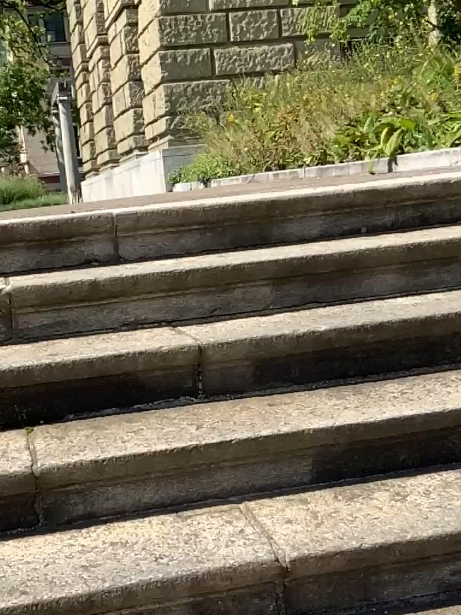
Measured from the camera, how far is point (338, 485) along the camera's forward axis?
6.66 ft

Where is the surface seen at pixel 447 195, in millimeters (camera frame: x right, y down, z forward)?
(632, -324, 2990)

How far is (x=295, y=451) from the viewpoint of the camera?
2077mm

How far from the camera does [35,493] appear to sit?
1954 mm

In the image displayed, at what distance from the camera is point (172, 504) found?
6.52ft

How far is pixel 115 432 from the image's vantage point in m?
2.04

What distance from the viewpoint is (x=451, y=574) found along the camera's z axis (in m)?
1.85

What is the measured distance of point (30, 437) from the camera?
6.69ft

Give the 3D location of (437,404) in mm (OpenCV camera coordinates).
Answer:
(442, 207, 2154)

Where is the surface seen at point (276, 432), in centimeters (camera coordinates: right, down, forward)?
(10, 26, 207)

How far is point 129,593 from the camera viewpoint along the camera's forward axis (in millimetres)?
1672

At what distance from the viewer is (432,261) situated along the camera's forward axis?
275 centimetres
